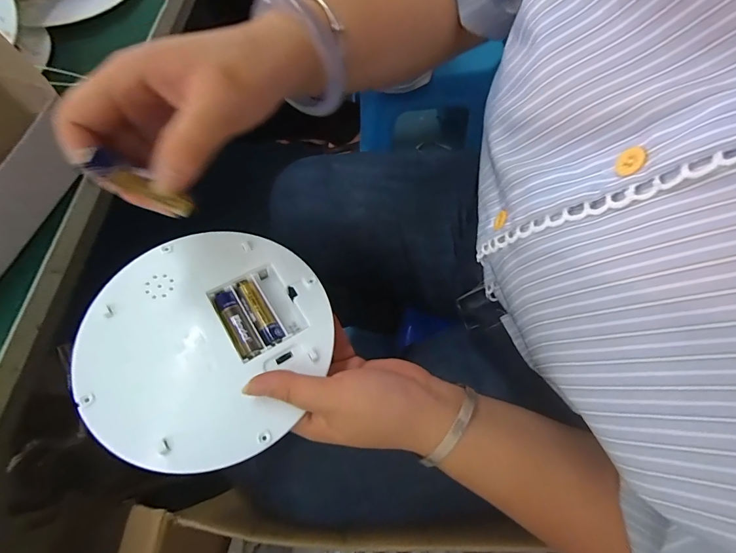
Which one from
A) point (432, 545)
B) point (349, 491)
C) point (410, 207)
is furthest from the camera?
point (410, 207)

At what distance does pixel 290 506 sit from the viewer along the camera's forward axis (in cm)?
34.9

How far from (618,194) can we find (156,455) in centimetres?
26.3

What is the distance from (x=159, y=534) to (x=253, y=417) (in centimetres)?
21.4

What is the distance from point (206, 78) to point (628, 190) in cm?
19.4

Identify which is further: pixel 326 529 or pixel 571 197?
pixel 326 529

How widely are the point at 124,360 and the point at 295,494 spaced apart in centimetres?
22.5

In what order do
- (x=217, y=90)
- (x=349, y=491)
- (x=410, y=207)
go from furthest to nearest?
(x=410, y=207) → (x=349, y=491) → (x=217, y=90)

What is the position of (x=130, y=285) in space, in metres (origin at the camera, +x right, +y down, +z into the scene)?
(-0.155, 0.006, 0.242)

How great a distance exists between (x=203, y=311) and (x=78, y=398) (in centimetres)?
7.9

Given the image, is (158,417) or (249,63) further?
(158,417)

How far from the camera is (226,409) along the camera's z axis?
215 mm

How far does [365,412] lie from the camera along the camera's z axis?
0.665ft

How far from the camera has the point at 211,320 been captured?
0.790 ft

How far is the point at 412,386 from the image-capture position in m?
0.216

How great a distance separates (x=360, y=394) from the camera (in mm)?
207

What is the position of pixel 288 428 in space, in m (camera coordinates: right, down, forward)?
(-0.046, 0.088, 0.214)

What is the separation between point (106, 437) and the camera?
201mm

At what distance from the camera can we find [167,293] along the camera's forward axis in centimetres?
24.4

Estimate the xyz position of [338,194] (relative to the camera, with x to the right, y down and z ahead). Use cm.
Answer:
(-3.5, -10.0, 45.0)

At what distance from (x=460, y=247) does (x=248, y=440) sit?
309 millimetres

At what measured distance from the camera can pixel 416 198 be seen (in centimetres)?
44.7

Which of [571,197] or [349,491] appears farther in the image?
[349,491]
